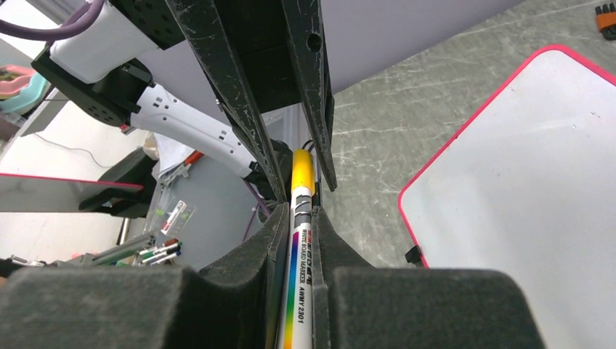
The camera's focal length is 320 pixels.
Is the marker near column 299, row 254 farther from the camera than point column 134, row 178, or is it the other way around? Answer: From the camera's viewpoint, the farther of the marker near column 299, row 254 and point column 134, row 178 is point column 134, row 178.
Is point column 195, row 163 farther from the camera than point column 484, row 99, or is it the other way around? Answer: From the camera's viewpoint, the farther of point column 195, row 163 and point column 484, row 99 is point column 195, row 163.
Is point column 57, row 194 farther from the camera than point column 408, row 115, or is it the other way around? Answer: From the camera's viewpoint, the farther of point column 57, row 194 and point column 408, row 115 is point column 57, row 194.
Is point column 305, row 46 farther from the camera than point column 165, row 106, or is it the other way around? Answer: From the camera's viewpoint, the farther of point column 305, row 46 and point column 165, row 106 is point column 165, row 106.
How far apart, point to point, are the marker near column 299, row 254 and point column 484, row 99? Answer: The marker near column 299, row 254 and point column 484, row 99 are 54 cm apart.
